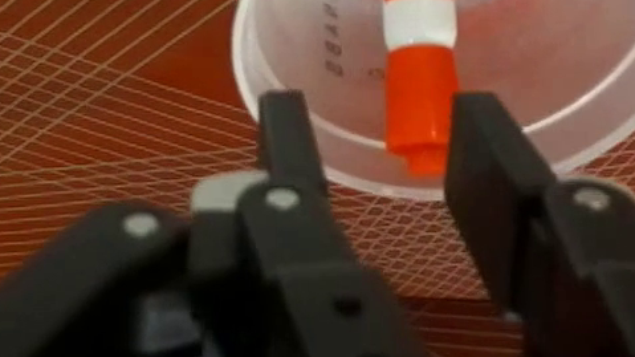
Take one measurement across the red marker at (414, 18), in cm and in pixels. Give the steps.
True size ≈ 1.6 cm
Edges: (384, 20), (457, 17)
Size in pixels = √((457 − 384)² + (20 − 17)²) = 73 px
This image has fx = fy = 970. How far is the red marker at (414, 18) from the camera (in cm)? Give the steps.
Distance = focal length × true size ÷ size in pixels = 970 × 1.6 ÷ 73 = 21.3 cm
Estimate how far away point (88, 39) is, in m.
0.68
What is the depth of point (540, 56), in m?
0.24
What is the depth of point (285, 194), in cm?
12.8
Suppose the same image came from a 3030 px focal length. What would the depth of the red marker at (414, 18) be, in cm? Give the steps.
Distance = focal length × true size ÷ size in pixels = 3030 × 1.6 ÷ 73 = 66.4 cm
